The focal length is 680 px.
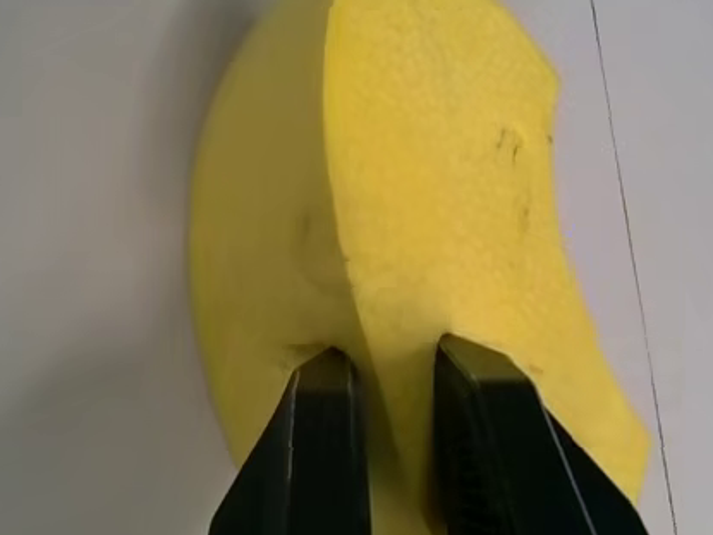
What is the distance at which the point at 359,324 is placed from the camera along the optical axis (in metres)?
0.083

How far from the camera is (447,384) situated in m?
0.081

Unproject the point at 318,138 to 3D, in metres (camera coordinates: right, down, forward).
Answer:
(-0.005, -0.016, 0.088)

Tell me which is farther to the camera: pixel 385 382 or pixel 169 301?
pixel 169 301

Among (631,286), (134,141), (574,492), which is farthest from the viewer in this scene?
(631,286)

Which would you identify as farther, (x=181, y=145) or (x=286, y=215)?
(x=181, y=145)

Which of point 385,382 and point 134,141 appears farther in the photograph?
point 134,141

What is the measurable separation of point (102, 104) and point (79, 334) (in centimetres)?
4.3

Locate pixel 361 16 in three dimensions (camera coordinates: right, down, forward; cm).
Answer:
(0.1, -3.5, 9.8)

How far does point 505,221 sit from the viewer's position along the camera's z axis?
0.118 metres

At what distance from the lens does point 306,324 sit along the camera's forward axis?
0.090 m

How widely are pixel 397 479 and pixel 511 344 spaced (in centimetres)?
3.4

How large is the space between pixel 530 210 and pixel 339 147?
53 mm

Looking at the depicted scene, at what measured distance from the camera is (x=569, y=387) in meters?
0.121

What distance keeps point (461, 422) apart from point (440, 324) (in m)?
0.021

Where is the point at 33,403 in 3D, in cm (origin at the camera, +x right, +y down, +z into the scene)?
(-5.1, 2.1, 10.4)

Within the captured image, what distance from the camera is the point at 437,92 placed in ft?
0.355

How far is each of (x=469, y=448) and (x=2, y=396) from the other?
0.073 meters

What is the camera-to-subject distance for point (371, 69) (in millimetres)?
97

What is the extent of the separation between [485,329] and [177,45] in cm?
8.4

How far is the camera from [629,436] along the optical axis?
13.2 centimetres

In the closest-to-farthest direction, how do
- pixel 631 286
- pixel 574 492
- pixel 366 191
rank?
1. pixel 574 492
2. pixel 366 191
3. pixel 631 286

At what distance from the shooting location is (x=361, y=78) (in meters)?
0.095
